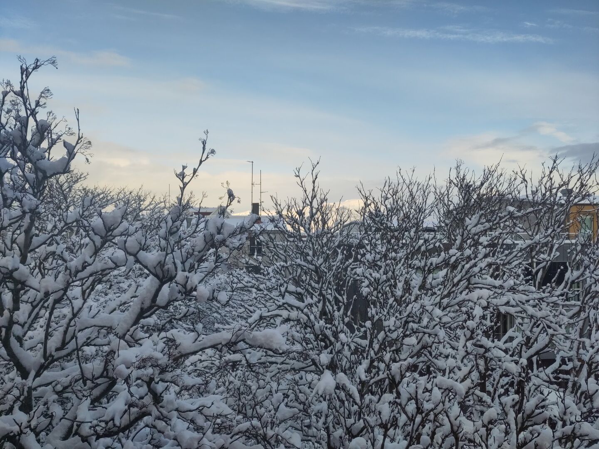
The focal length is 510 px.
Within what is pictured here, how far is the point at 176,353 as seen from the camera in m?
5.57

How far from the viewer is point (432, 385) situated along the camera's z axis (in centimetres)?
628

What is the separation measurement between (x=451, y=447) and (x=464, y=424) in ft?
2.55

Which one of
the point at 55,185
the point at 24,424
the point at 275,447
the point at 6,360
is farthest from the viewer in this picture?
the point at 55,185

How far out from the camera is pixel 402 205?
576 inches

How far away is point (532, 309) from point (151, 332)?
789 centimetres

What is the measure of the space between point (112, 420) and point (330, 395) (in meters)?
3.49

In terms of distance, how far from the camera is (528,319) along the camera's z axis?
10.0 meters

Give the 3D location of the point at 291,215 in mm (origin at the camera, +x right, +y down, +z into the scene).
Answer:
(-203, -247, 13500)

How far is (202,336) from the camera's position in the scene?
5844 mm

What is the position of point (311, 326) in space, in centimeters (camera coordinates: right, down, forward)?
(21, 182, 906)

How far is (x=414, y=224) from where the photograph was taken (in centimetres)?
1155

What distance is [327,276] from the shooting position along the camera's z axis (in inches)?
433

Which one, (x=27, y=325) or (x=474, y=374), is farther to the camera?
(x=474, y=374)

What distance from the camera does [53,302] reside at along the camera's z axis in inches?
223

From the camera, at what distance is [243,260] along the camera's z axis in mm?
13648

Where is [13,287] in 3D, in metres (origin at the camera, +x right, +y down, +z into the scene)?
(-3.34, 0.74, 5.97)

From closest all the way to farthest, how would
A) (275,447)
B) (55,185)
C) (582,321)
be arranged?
(275,447) → (582,321) → (55,185)

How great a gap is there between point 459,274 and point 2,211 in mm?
7136

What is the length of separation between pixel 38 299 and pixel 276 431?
11.1 feet

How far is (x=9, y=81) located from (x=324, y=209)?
8666 millimetres

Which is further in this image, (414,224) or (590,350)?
(414,224)

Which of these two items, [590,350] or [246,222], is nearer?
[246,222]
